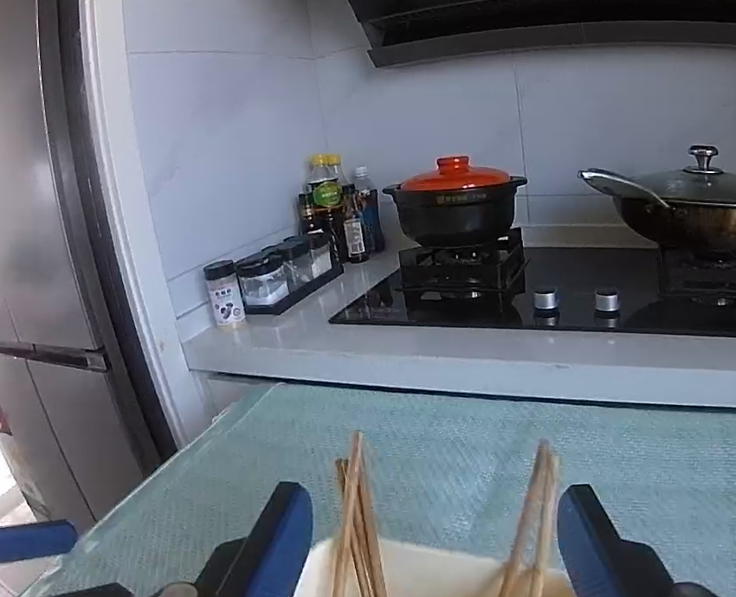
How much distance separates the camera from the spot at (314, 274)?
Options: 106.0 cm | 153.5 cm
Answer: 106.0 cm
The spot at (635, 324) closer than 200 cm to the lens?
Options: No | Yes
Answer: Yes
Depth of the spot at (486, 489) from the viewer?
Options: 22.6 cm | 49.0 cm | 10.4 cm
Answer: 49.0 cm
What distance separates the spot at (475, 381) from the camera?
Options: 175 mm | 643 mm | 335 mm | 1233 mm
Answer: 643 mm
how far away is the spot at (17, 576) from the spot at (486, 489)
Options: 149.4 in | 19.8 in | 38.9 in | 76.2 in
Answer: 76.2 in
